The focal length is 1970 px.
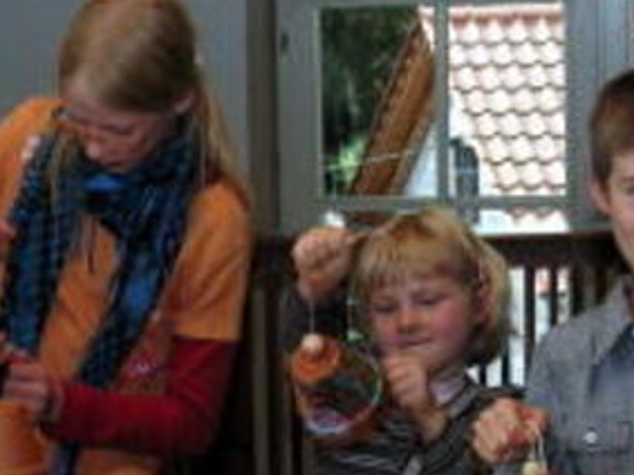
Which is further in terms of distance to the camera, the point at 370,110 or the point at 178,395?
the point at 370,110

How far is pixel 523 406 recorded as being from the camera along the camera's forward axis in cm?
222

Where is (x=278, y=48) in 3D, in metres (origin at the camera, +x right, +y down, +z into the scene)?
(-0.09, -0.42, 4.44)

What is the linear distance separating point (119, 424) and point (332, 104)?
1987mm

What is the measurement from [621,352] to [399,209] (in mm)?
2115

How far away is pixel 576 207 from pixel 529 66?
0.34m

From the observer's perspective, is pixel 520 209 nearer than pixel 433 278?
No

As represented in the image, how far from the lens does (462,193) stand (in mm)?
4560

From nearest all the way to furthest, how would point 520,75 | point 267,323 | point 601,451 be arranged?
point 601,451
point 267,323
point 520,75

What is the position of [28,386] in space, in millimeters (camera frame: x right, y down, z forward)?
(-374, 192, 2541)

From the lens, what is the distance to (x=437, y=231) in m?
2.59

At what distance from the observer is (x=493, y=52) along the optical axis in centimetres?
449

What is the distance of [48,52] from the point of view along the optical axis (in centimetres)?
438

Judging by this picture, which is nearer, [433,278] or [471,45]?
[433,278]

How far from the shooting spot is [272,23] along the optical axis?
4400 mm

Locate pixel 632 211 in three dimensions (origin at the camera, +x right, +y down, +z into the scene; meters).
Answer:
(0.38, -0.03, 2.39)

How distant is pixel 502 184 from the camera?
454 centimetres

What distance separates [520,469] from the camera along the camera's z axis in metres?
2.32

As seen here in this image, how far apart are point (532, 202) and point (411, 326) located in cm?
203

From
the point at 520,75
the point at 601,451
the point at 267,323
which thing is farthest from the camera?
the point at 520,75

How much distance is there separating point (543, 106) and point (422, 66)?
0.29m

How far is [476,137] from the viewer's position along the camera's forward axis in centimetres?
454

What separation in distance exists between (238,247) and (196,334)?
0.45 feet
